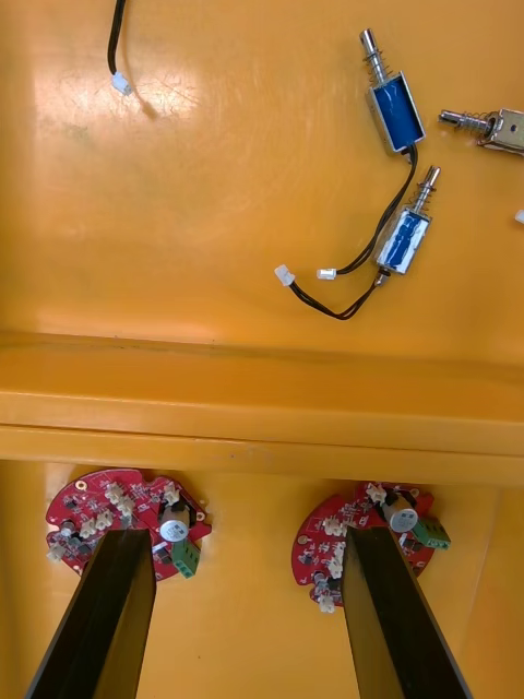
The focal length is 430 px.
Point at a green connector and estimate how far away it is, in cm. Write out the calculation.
Position in the image: (185, 557)
Edge pixels: (176, 567), (195, 547)
Apparent span = sqrt((195 - 176)**2 + (567 - 547)**2) = 28 px
Actual span ~ 1.5 cm
Depth = focal length * actual span / apparent span = 430 * 1.5 / 28 = 23.0 cm
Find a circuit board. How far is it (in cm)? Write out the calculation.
Position in the image: (86, 506)
Edge pixels: (46, 516), (211, 530)
Apparent span = sqrt((211 - 46)**2 + (530 - 516)**2) = 166 px
Actual span ~ 9.5 cm
Depth = focal length * actual span / apparent span = 430 * 9.5 / 166 = 24.6 cm
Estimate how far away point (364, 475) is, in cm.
18.0
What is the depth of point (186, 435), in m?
0.177
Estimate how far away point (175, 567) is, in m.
0.266
